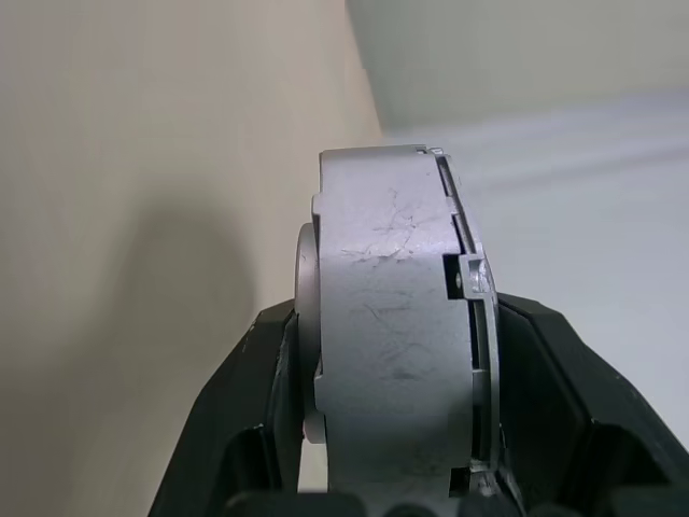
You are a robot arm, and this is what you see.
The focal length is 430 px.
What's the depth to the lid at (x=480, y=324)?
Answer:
It's about 7.7 centimetres away.
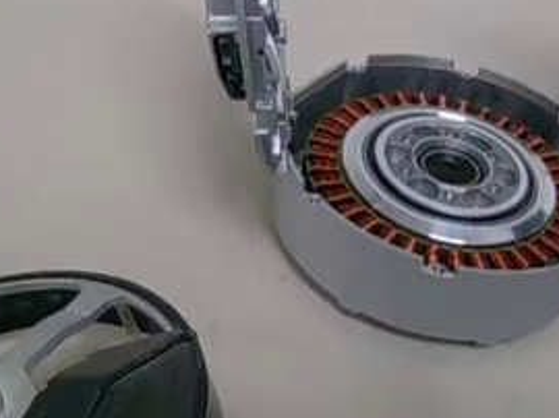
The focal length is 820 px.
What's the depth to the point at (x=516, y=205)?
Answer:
It's about 18.9 centimetres away.
